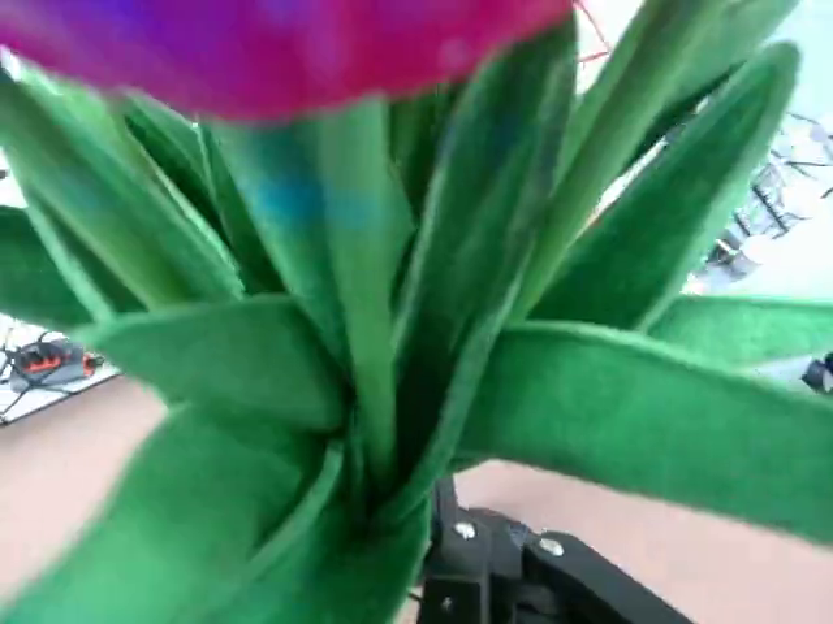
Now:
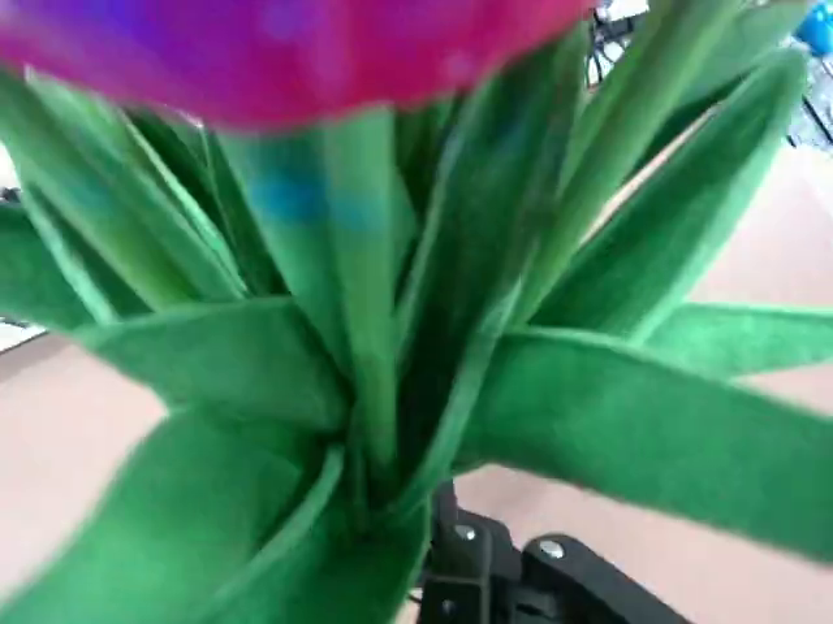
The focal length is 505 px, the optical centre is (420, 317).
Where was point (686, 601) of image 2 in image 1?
out of view
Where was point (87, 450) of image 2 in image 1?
out of view
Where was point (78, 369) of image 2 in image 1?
out of view
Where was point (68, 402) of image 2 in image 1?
out of view
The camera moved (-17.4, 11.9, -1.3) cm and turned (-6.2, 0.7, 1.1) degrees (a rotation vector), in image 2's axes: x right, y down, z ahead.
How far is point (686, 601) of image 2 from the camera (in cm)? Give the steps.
In image 1: out of view, so can't triangulate
Estimated depth ≈ 62.3 cm
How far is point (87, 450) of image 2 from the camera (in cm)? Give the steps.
In image 1: out of view, so can't triangulate
Estimated depth ≈ 63.6 cm
